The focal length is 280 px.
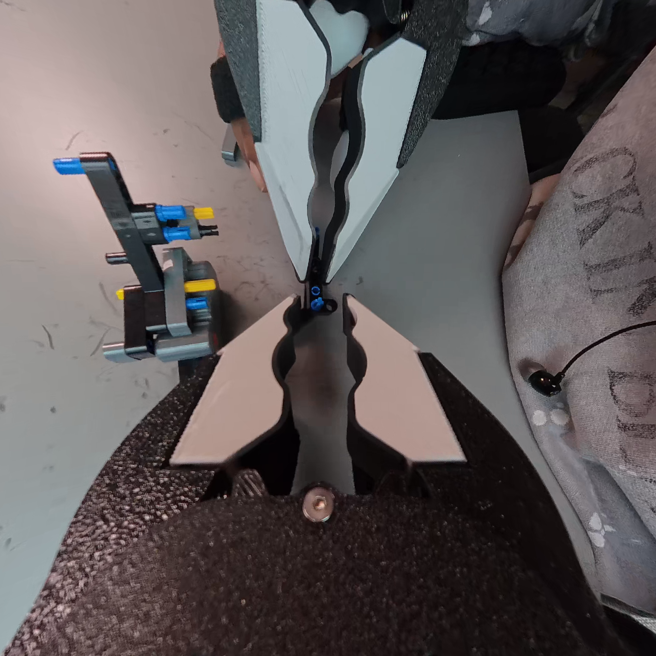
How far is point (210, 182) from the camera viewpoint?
0.18 meters

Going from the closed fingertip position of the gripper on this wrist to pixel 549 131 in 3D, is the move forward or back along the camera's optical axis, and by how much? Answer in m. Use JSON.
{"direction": "forward", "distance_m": 0.179}

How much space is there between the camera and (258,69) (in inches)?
3.89

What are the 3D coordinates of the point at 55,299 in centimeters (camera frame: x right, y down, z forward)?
(-14.6, -1.5, 14.8)

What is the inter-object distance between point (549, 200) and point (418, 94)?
0.12 meters

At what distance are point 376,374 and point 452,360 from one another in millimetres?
106

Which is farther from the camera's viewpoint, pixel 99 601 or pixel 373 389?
pixel 373 389

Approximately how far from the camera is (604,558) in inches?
5.98

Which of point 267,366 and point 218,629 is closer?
point 218,629

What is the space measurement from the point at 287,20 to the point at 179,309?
0.11m

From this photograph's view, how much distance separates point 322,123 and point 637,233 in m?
0.20

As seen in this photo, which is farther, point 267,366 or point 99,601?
point 267,366

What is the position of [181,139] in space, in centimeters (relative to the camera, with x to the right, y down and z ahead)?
(-9.7, -12.5, 18.3)

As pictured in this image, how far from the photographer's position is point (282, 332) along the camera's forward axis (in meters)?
0.11

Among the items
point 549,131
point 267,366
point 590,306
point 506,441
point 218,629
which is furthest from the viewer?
point 549,131

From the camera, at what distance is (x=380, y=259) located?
7.20 inches

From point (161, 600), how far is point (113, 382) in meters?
0.13

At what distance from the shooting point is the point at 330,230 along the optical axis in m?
0.14

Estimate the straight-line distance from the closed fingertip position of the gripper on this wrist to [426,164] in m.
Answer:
0.14

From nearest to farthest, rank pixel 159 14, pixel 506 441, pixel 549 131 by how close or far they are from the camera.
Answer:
pixel 506 441
pixel 159 14
pixel 549 131

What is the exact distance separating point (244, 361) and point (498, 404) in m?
0.16

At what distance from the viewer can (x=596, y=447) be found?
0.14 meters

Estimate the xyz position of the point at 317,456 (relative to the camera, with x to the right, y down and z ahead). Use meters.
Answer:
(-0.005, 0.069, 0.148)

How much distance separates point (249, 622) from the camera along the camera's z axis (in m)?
0.04

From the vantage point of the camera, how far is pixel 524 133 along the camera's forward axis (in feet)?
1.05

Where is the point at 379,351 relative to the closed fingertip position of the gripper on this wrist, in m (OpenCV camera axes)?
(0.018, 0.023, -0.056)

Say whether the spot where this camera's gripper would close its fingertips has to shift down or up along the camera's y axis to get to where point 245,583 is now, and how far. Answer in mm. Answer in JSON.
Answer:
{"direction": "down", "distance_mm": 54}
